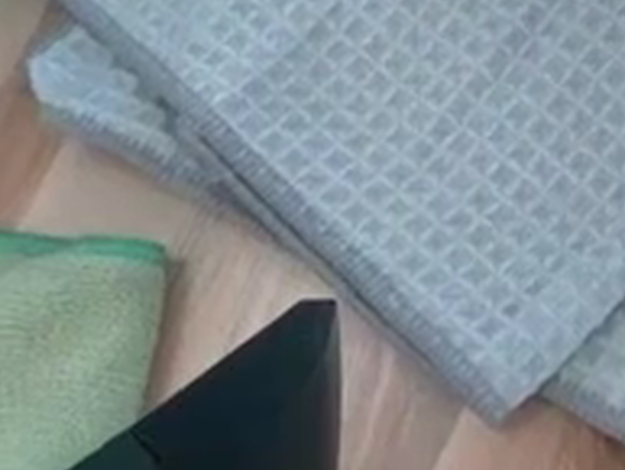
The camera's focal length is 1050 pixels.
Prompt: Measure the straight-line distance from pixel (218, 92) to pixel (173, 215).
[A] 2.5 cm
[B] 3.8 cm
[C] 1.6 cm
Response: [B] 3.8 cm

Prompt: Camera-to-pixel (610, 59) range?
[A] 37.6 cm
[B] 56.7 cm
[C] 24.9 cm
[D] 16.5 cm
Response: [C] 24.9 cm

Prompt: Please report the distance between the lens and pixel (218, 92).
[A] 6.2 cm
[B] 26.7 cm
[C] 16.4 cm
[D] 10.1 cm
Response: [B] 26.7 cm

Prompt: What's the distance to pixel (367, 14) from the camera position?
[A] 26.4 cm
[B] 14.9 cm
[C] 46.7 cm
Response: [A] 26.4 cm

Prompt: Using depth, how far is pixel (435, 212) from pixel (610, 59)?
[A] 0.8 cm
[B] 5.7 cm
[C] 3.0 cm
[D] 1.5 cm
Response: [B] 5.7 cm

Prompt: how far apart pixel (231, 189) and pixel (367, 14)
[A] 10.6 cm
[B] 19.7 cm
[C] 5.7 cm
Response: [C] 5.7 cm

